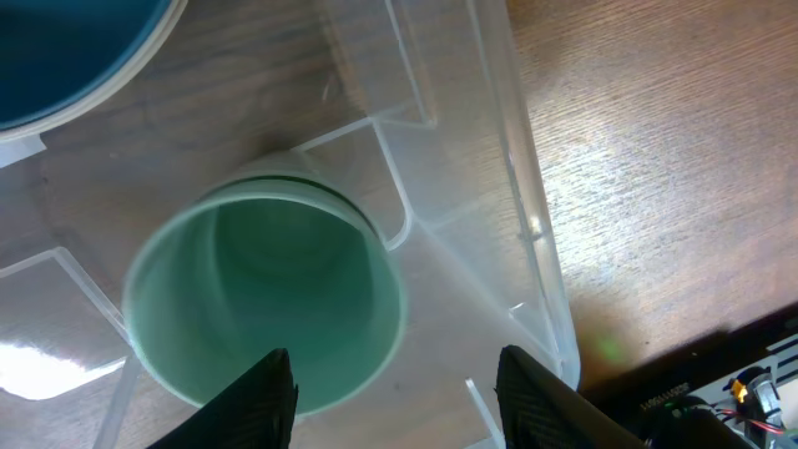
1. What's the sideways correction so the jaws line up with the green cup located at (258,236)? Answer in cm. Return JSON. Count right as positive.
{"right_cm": -6.8}
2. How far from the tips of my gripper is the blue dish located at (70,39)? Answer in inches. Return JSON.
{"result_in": 7.3}
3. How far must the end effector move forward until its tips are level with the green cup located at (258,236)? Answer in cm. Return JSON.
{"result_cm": 10.1}
